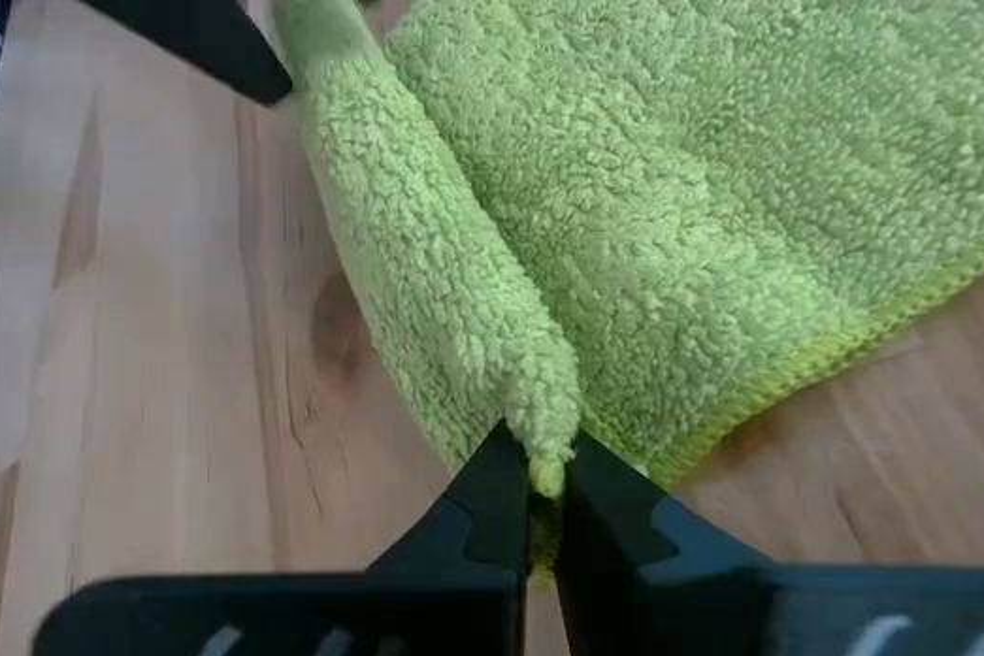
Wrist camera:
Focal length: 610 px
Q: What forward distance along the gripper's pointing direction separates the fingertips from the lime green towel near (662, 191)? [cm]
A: 2 cm.
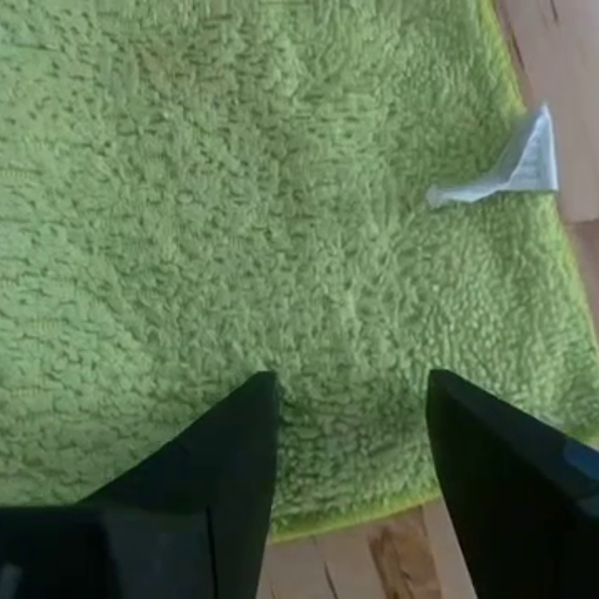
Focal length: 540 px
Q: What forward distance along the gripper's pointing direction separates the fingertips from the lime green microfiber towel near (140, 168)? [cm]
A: 2 cm.
